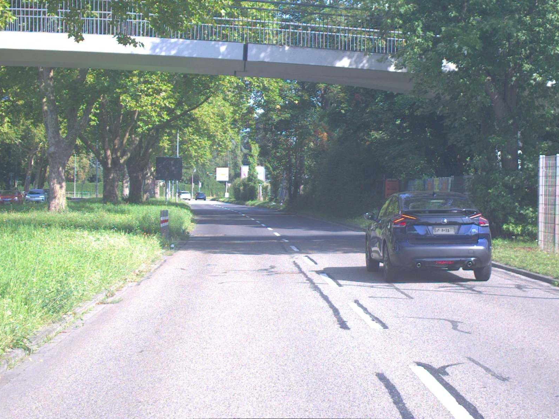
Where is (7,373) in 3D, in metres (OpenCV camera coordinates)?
(-2.20, 1.32, 9.69)

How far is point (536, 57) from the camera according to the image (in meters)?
29.3

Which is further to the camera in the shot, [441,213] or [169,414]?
[441,213]

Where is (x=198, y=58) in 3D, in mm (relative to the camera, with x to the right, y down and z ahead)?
(-2309, -4268, 34020)

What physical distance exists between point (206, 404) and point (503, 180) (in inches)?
848

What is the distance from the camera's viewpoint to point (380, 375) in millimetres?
10105

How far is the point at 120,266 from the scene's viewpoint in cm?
1979

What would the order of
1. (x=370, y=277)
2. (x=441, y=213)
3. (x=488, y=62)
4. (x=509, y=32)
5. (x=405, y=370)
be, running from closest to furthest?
(x=405, y=370)
(x=441, y=213)
(x=370, y=277)
(x=509, y=32)
(x=488, y=62)

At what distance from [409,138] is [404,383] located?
1749 inches

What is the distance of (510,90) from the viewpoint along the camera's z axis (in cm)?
2976

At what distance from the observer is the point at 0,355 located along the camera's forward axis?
398 inches

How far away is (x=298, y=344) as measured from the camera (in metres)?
12.2

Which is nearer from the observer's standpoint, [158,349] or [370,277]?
[158,349]

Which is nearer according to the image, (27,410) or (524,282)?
(27,410)

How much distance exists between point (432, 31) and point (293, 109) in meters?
45.6

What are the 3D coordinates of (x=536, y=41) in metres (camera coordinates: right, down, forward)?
(5.90, -3.85, 27.51)

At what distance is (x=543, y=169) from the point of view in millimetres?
29116

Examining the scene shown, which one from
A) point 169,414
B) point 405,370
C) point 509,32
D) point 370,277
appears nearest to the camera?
point 169,414

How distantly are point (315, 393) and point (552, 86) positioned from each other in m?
21.2

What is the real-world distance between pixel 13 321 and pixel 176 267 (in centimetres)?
1309

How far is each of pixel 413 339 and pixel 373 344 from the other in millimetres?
610

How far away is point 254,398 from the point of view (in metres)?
9.03

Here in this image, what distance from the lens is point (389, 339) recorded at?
1258cm
